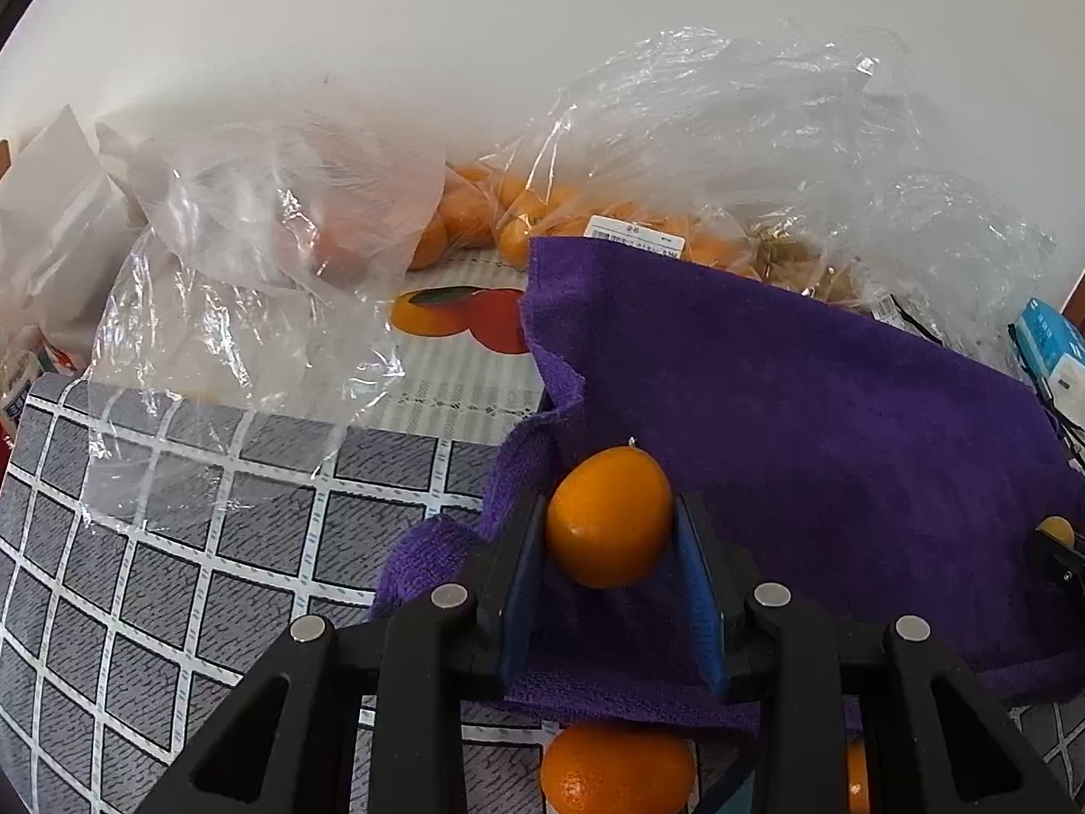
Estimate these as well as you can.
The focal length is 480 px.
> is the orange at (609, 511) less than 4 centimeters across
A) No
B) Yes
B) Yes
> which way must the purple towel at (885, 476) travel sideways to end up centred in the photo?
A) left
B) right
A) left
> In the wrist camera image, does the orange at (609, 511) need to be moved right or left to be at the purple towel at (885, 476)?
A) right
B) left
A) right
